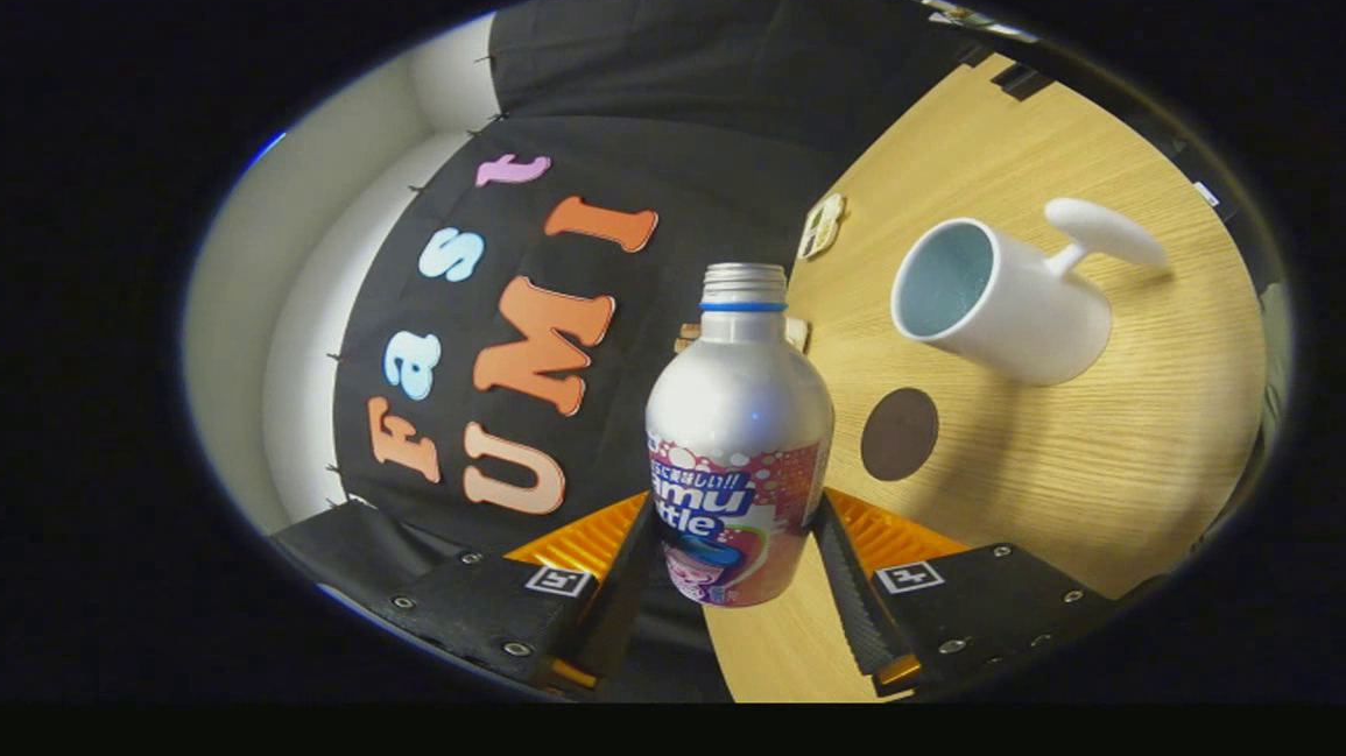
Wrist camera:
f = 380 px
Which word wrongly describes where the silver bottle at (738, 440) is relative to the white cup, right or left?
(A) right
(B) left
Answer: (A) right
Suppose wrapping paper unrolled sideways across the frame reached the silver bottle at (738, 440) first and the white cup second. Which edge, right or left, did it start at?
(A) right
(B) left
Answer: (B) left
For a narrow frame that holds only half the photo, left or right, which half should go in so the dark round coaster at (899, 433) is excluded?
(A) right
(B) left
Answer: (B) left
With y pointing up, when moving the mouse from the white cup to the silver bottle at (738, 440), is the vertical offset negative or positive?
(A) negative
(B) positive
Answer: (A) negative
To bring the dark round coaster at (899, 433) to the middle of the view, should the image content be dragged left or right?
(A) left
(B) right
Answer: (A) left
